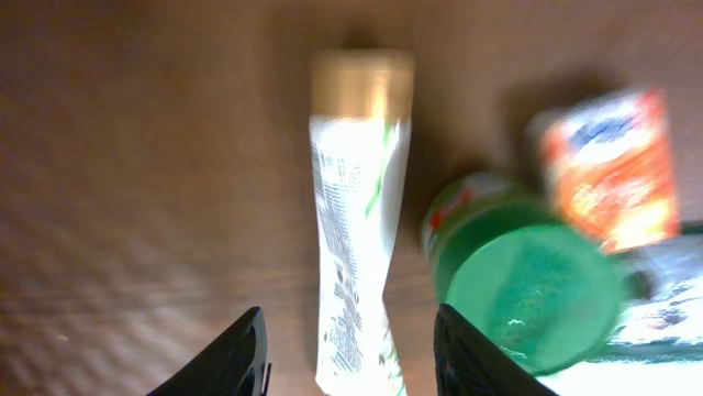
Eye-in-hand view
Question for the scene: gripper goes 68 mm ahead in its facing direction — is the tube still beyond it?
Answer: yes
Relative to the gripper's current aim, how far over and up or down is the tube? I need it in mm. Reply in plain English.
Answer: The sideways and vertical offset from the gripper's axis to the tube is 5 mm to the right and 52 mm up.
